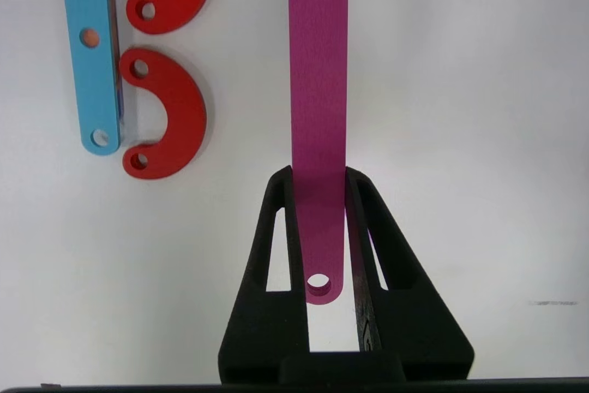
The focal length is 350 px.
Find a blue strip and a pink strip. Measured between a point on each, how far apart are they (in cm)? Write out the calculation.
Blue strip: pixel (91, 77), depth ≈ 18.0 cm
Pink strip: pixel (318, 109), depth ≈ 11.3 cm
Gap in the image plane ≈ 11.7 cm
Depth gap = 18.0 - 11.3 = 6.7 cm
Straight-line distance = sqrt(gap in the image plane^2 + depth gap^2) = sqrt(11.7^2 + 6.7^2) = 13.5 cm
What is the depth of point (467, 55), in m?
0.20
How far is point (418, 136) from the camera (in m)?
0.21
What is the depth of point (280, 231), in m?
0.23
